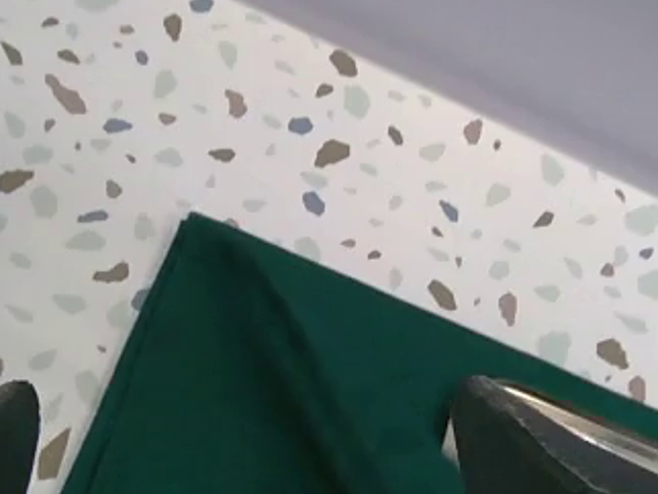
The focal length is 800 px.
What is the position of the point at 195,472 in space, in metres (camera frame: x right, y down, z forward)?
(-0.066, 0.111, 0.387)

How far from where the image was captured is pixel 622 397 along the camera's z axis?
0.480 m

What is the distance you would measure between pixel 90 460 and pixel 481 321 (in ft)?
0.762

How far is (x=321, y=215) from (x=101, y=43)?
0.539ft

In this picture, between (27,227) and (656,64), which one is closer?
(27,227)

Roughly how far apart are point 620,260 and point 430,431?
183 mm

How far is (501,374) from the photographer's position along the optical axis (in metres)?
0.461

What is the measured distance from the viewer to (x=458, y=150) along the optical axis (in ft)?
1.685

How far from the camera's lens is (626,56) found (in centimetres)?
46.7

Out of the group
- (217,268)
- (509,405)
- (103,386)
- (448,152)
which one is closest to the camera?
(509,405)

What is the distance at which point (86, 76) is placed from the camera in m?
0.452

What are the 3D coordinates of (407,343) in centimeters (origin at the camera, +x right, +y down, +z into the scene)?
(4.4, 5.5, 45.0)

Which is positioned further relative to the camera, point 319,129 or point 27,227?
point 319,129

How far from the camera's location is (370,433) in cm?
42.2

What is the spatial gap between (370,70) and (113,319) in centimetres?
23.3

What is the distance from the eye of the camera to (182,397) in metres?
0.400

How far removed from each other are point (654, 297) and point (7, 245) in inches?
15.44

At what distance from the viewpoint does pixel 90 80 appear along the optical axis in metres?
0.452

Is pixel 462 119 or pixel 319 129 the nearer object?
pixel 319 129

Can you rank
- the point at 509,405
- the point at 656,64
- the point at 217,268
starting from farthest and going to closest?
1. the point at 656,64
2. the point at 217,268
3. the point at 509,405

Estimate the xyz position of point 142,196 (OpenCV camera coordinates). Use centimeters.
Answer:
(-10.4, -2.7, 43.6)

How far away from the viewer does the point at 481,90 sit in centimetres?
52.8

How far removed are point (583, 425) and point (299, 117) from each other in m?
0.245
